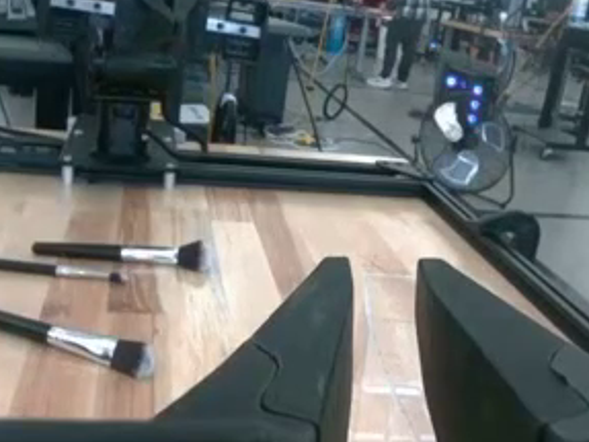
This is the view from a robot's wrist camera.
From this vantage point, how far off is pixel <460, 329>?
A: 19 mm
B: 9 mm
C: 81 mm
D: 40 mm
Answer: C
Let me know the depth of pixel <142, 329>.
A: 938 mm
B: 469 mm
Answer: B
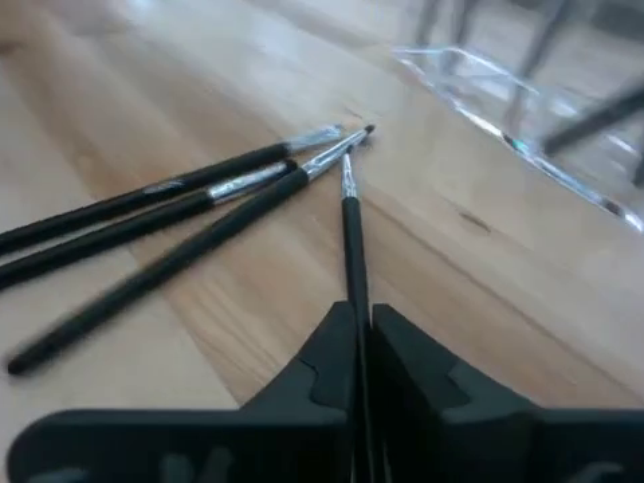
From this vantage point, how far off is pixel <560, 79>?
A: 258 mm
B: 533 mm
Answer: A
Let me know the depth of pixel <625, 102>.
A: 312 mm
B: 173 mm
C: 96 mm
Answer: B
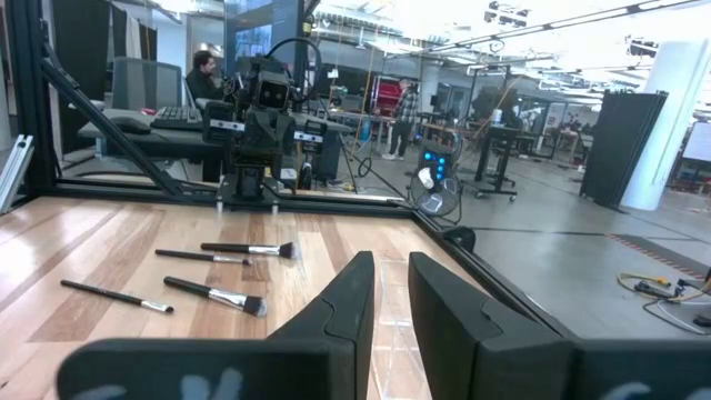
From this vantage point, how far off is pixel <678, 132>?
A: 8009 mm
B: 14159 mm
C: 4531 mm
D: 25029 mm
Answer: C
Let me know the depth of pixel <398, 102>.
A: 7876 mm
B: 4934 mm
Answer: B
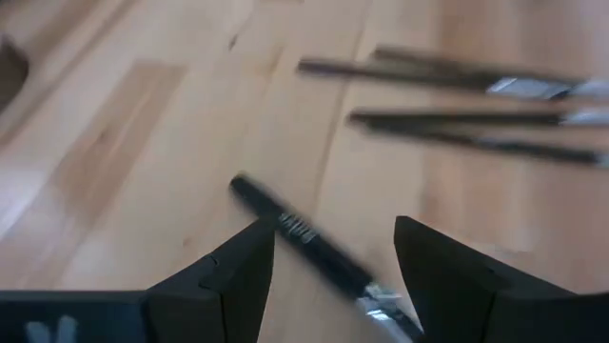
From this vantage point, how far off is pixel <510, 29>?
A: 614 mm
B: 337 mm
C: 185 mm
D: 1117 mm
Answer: C
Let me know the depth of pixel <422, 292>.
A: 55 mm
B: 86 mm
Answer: B
